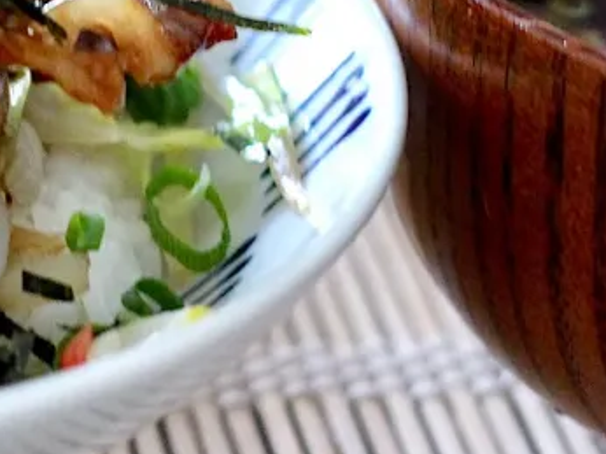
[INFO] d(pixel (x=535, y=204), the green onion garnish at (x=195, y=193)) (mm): 42
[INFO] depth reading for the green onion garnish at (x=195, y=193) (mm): 324
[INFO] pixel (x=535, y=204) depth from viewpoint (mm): 303
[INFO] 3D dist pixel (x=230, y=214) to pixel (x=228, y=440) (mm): 40
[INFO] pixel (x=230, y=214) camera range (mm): 332
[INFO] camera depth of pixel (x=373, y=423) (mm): 360
